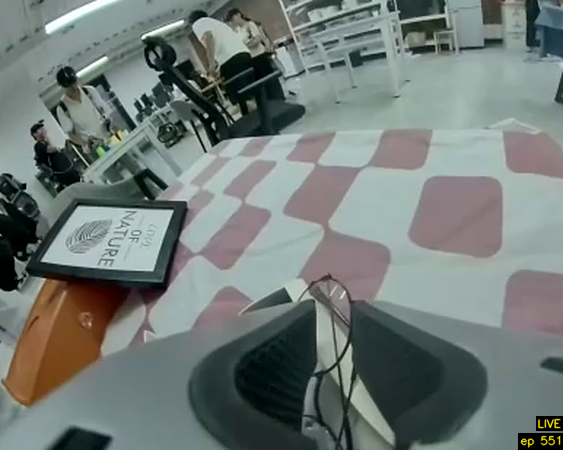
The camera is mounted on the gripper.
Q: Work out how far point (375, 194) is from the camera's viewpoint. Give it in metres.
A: The distance from the camera to point (375, 194) is 0.20 m.
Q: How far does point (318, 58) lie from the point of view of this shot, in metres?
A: In camera coordinates, point (318, 58) has a depth of 3.67 m.
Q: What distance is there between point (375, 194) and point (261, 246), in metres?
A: The actual distance between point (375, 194) and point (261, 246) is close to 0.13 m.
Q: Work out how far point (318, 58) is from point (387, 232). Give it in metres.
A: As the crow flies, point (318, 58) to point (387, 232) is 4.89 m.
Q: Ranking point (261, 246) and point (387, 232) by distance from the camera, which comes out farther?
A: Looking at point (261, 246) and point (387, 232), the one further back is point (261, 246).
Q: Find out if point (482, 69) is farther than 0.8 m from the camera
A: yes
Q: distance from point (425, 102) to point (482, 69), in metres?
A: The distance separating point (425, 102) and point (482, 69) is roughly 1.22 m.
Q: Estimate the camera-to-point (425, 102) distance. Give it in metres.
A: The depth of point (425, 102) is 1.46 m.
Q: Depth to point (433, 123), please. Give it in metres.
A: Point (433, 123) appears at a camera distance of 1.24 m.
